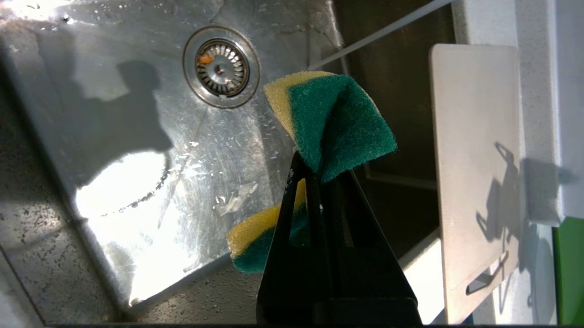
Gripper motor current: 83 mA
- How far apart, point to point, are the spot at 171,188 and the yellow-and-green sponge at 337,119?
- 13.6 in
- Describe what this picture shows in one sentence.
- A black gripper holds a yellow and green sponge over a metal sink, with a pale board to the right and shadows falling across the scene.
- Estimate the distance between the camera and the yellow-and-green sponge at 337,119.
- 4.4 in
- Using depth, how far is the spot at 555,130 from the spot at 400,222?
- 11.3 in
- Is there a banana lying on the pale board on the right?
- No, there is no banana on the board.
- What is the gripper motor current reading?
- The gripper motor current is 83 mA.
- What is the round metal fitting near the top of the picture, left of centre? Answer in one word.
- Drain
